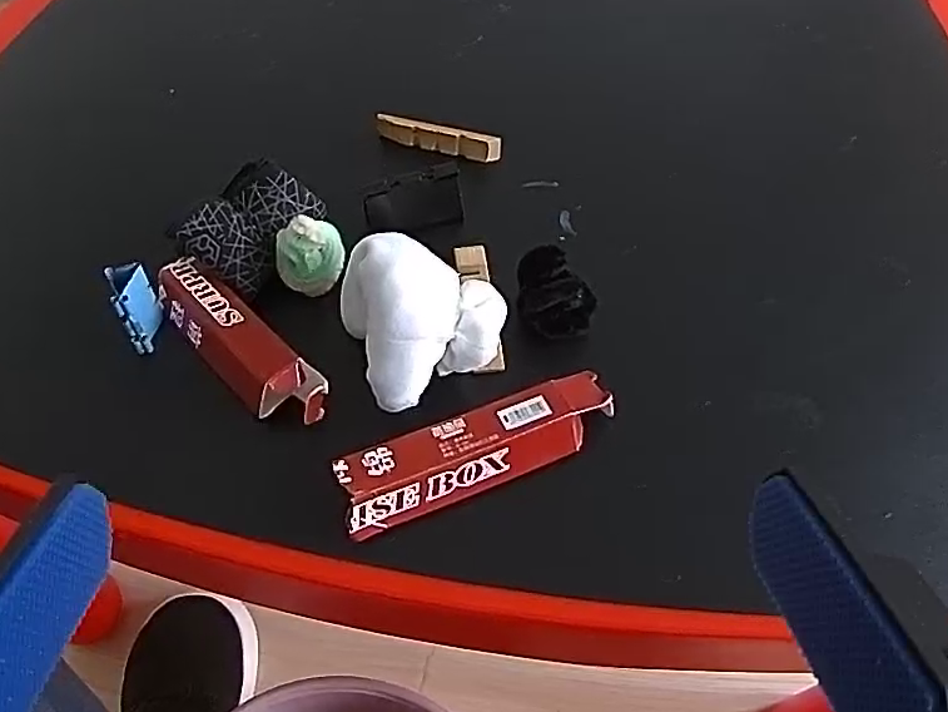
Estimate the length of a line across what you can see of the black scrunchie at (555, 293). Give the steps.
Real size: about 3.5 cm
Opposite edges: (544, 244), (563, 339)
Size in the image = sqrt((563 - 544)^2 + (339 - 244)^2) = 97 px
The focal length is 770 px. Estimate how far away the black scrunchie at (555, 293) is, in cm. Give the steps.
Distance = focal length * real size / size in the image = 770 * 3.5 / 97 = 27.8 cm
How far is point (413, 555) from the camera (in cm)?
22.9
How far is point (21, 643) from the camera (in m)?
0.078
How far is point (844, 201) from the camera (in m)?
0.318
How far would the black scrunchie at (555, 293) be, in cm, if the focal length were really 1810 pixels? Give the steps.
Distance = focal length * real size / size in the image = 1810 * 3.5 / 97 = 65.3 cm
